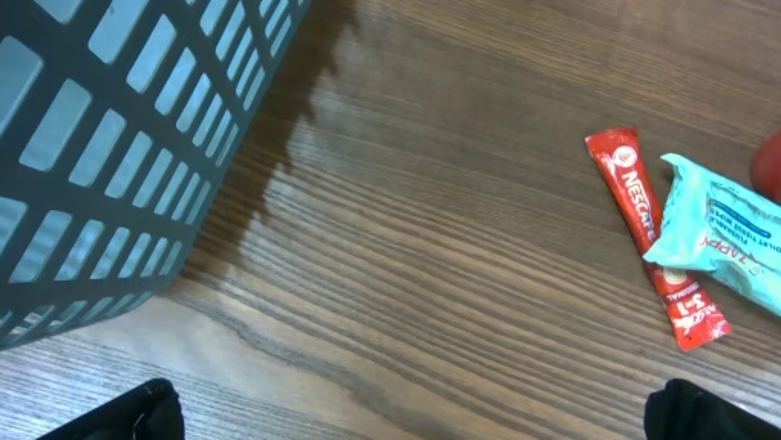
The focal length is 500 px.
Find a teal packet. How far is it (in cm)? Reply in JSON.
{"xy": [732, 236], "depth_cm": 30.3}
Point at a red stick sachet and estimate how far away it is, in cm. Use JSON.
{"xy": [699, 319], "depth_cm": 31.7}
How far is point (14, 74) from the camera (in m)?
0.126
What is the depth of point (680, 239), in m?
0.304
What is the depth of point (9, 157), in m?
0.136
